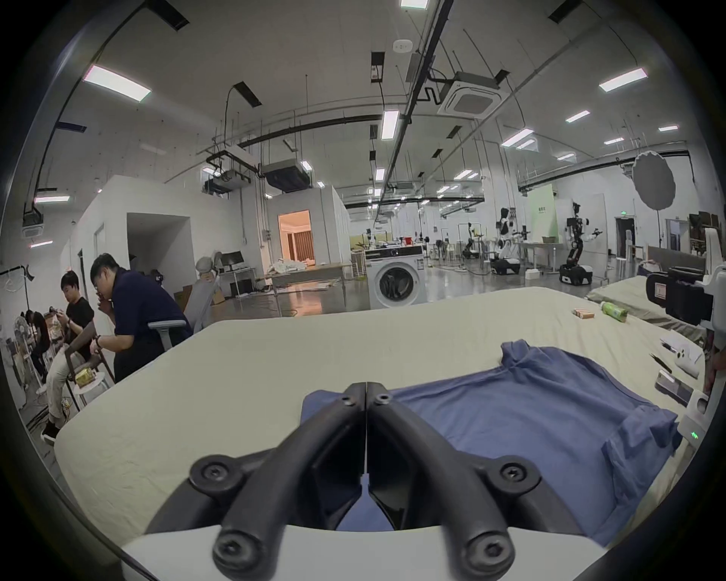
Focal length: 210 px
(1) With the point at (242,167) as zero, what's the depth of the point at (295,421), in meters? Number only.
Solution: -4.88
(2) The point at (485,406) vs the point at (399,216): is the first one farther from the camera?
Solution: No.
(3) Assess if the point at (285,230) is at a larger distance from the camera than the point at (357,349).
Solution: Yes.
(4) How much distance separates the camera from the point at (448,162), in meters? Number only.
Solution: 7.40
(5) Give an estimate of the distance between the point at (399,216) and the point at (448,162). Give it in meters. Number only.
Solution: 3.34
